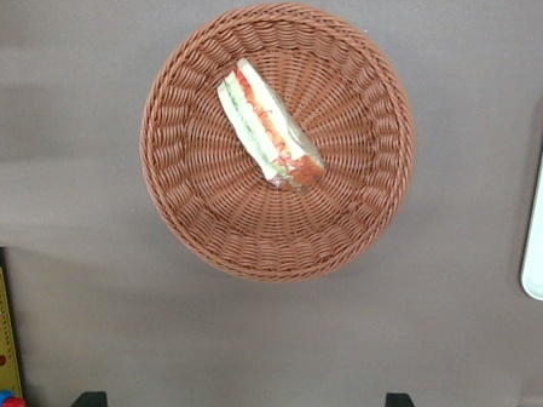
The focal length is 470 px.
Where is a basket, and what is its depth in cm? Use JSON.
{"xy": [197, 213], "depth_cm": 55.5}
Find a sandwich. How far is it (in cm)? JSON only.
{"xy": [270, 130], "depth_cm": 44.7}
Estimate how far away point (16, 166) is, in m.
0.564
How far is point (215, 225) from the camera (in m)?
0.563
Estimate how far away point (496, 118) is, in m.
0.540
